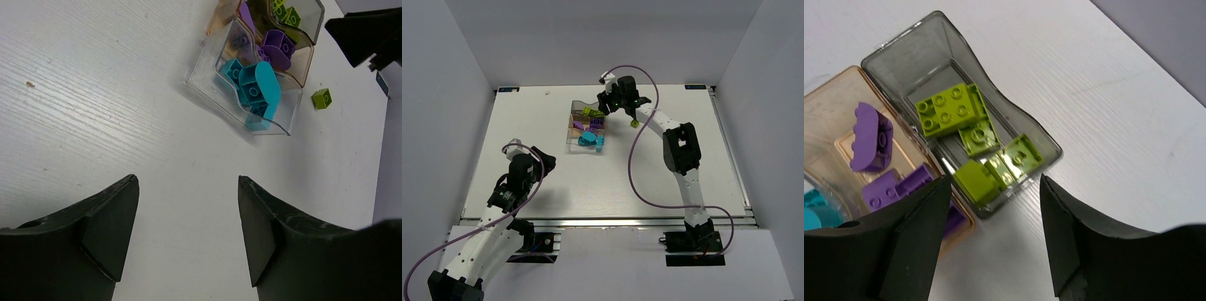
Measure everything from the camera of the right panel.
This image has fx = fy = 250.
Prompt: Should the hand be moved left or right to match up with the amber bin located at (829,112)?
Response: Left.

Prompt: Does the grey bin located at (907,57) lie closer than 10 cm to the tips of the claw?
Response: No.

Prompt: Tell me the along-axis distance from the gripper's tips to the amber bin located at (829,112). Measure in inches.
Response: 3.1 in.

